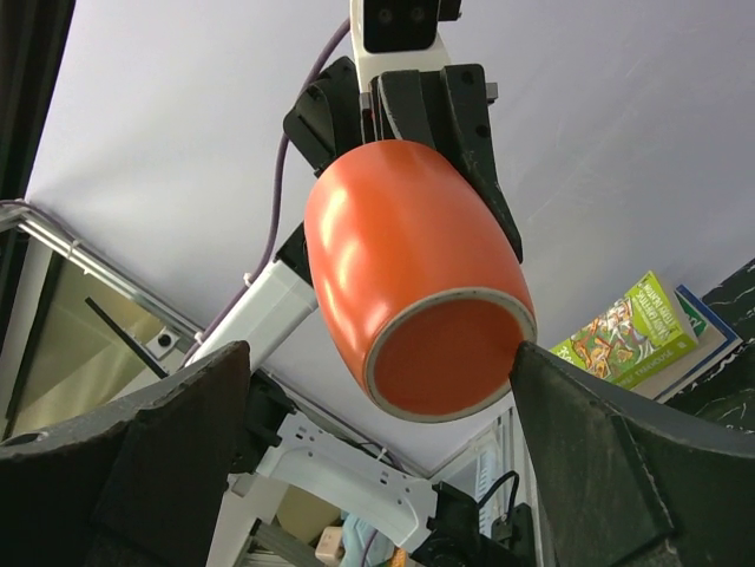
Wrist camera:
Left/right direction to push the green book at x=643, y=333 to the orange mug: left.
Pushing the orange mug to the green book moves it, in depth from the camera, farther
